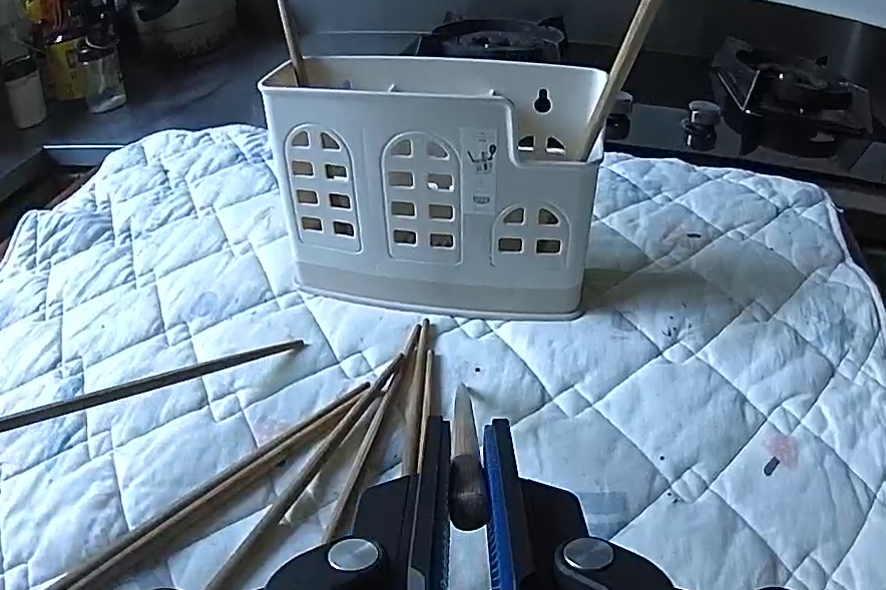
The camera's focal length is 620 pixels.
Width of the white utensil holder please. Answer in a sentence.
The physical width of the white utensil holder comes out to 185 mm.
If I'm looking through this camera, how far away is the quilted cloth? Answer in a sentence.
The z-distance from the camera to the quilted cloth is 317 mm.
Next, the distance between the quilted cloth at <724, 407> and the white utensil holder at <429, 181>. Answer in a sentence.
Going straight from the quilted cloth at <724, 407> to the white utensil holder at <429, 181> covers 208 mm.
